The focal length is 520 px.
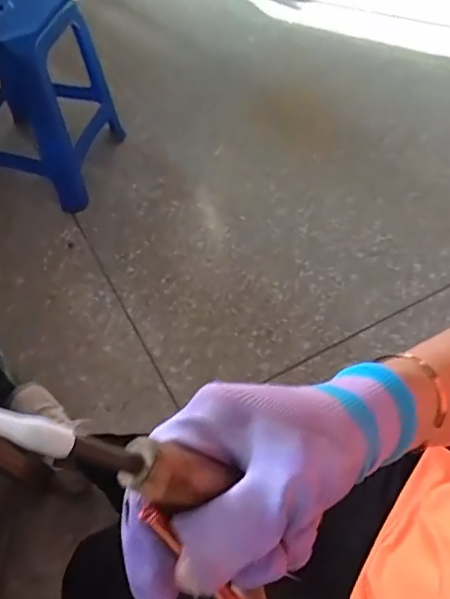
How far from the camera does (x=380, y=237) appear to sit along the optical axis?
1368 millimetres

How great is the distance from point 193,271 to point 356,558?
32.10 inches

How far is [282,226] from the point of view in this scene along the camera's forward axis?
134.8cm

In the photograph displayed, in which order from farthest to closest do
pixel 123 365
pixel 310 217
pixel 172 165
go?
pixel 172 165, pixel 310 217, pixel 123 365

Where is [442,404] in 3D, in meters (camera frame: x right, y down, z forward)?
(0.115, 0.056, 0.286)

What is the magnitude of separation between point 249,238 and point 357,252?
0.27m

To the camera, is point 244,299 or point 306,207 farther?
point 306,207

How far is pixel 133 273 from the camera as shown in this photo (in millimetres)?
1283

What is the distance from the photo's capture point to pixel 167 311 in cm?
123.6

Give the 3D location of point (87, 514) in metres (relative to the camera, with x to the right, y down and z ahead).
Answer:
(-0.247, 0.386, 0.936)

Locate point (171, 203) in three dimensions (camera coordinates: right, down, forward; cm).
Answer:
(-14.7, -26.2, 142.0)

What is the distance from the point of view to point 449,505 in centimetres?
39.7

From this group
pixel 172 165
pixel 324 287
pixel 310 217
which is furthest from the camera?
pixel 172 165

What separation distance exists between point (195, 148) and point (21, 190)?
0.52m

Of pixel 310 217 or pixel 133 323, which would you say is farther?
pixel 310 217

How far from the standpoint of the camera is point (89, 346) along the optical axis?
115.2 centimetres

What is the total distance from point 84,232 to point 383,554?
1.14m

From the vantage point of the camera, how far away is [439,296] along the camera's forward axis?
123.2cm

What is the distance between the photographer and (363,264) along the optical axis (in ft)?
4.20

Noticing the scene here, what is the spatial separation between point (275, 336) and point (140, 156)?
2.260 feet

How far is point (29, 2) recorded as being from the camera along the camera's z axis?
121.3cm

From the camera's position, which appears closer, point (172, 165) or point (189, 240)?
point (189, 240)

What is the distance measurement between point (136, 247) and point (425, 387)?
1.13m
